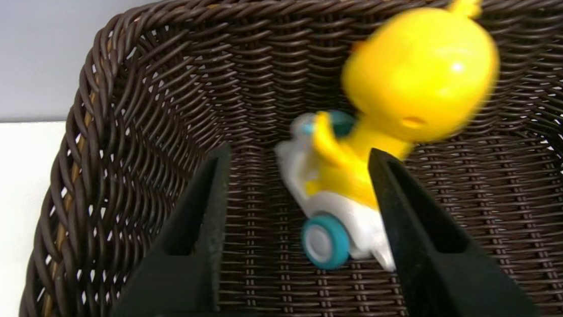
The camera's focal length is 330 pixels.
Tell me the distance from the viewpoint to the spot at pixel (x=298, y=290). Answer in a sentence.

I'd estimate 19.1 cm.

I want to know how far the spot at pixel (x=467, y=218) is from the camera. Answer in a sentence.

I'd say 20.3 cm.

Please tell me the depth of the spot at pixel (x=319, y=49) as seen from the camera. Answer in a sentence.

It's about 16.7 cm away.

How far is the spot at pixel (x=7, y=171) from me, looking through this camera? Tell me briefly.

24.3 cm, roughly.

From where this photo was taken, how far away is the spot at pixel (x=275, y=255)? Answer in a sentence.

I'd estimate 20.1 cm.

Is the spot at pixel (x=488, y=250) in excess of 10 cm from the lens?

Yep.

